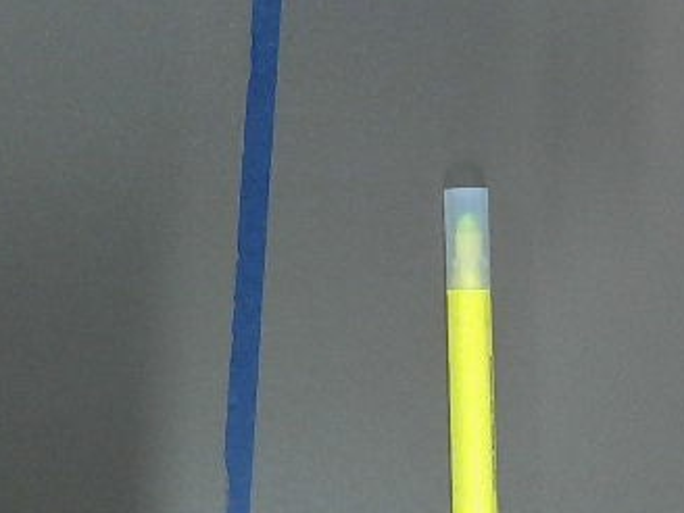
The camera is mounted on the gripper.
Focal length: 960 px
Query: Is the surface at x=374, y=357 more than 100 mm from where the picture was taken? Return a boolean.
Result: true
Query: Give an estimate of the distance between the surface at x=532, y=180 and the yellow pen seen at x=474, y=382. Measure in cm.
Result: about 7.5 cm
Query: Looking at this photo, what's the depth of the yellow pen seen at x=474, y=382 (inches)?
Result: about 13.3 in
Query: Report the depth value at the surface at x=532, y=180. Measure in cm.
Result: about 34.3 cm
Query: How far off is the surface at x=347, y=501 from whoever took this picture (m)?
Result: about 0.343 m
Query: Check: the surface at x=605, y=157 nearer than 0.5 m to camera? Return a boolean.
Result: true
